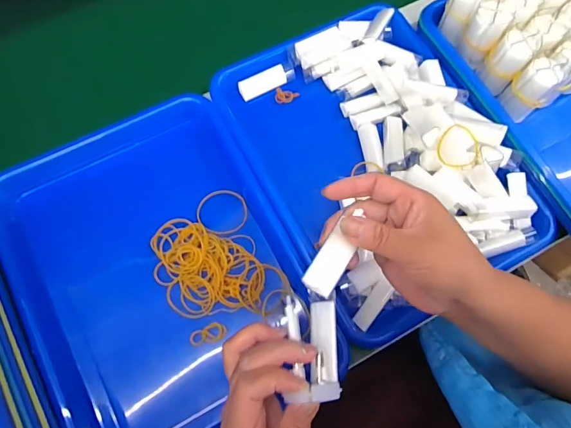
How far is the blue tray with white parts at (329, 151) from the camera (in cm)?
41.3
